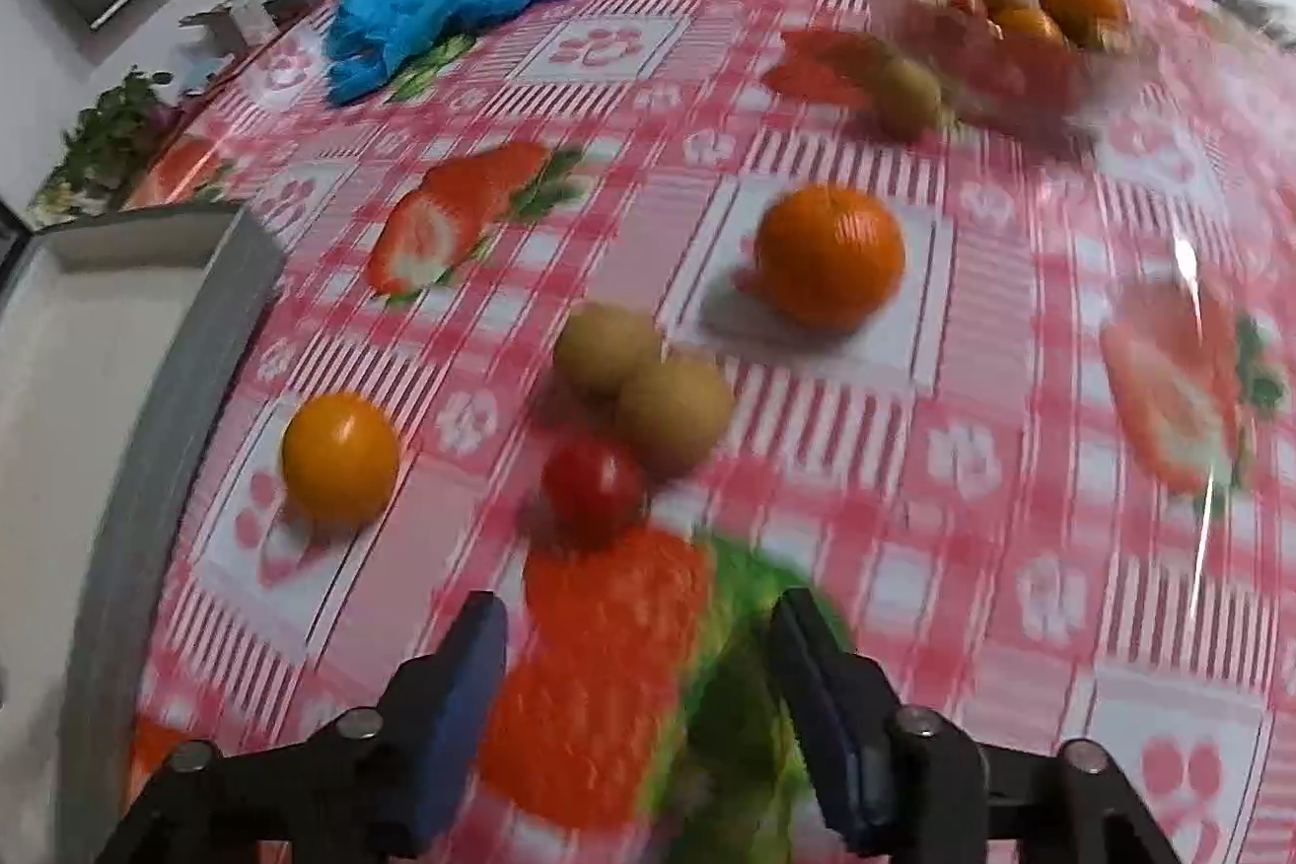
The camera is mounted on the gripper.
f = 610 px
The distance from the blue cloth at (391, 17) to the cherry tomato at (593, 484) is 14.1 in.
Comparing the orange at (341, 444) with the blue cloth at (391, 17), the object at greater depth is the blue cloth.
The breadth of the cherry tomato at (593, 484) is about 0.8 in.
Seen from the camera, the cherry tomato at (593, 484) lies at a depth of 5.0 in.
